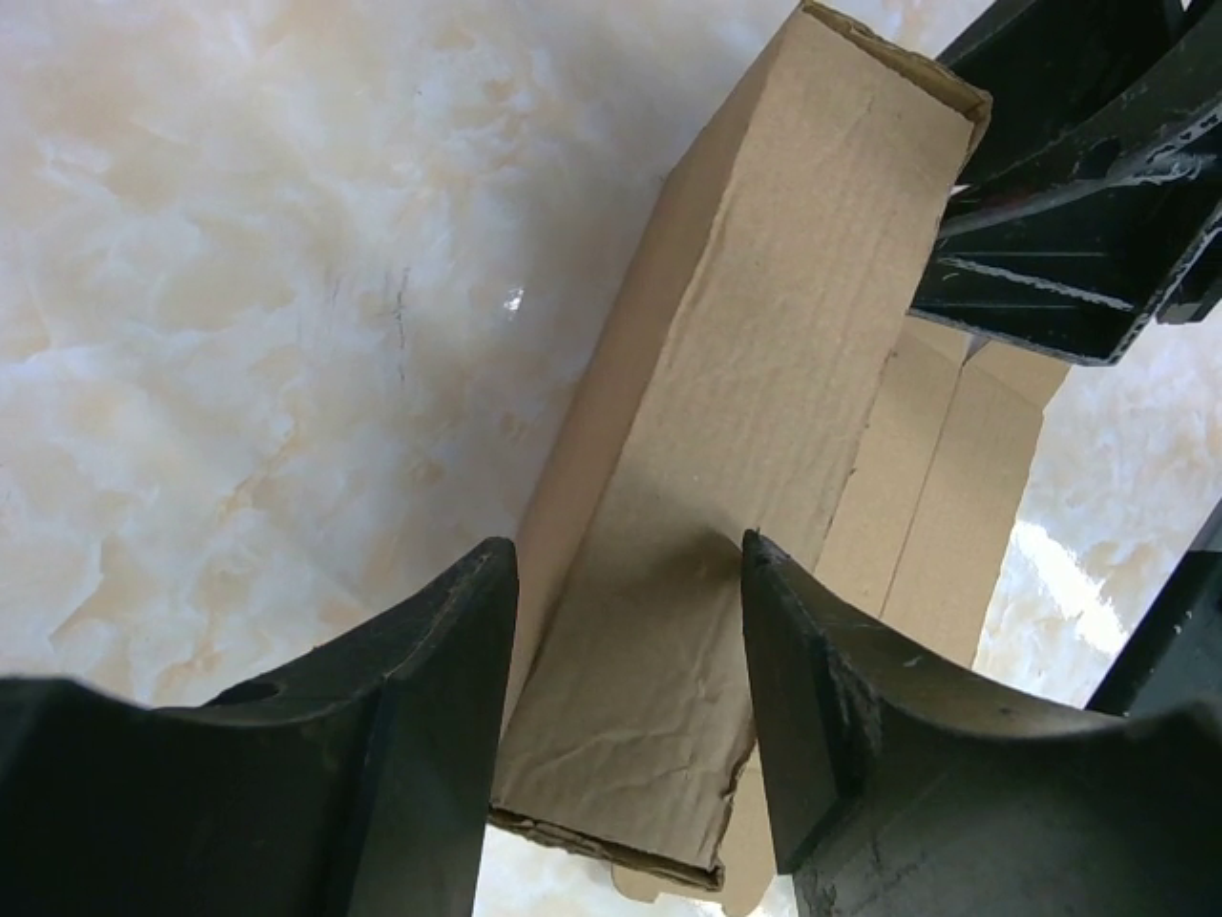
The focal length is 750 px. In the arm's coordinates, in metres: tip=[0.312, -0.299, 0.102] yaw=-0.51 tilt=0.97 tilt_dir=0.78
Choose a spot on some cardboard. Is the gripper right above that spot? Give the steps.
Cardboard: pixel (715, 425)
Spot straight below the gripper: (625, 555)
Gap right in the picture ≈ 0.016 m
Gap up in the picture ≈ 0.026 m
Picture right, in the arm's axes = (cos(yaw), sin(yaw)) = (cos(-0.51), sin(-0.51)) = (0.873, -0.488)
Picture up, in the arm's axes = (-sin(yaw), cos(yaw)) = (0.488, 0.873)
Move = gap right × picture right + gap up × picture up = 0.016 × (0.873, -0.488) + 0.026 × (0.488, 0.873) = (0.027, 0.015) m
Goal = tip + move = (0.312, -0.299) + (0.027, 0.015) = (0.339, -0.284) m
Length of the move = √(0.027² + 0.015²) = 0.031 m
Lined up (within 0.02 m)? 0.031 ≥ 0.02, so no
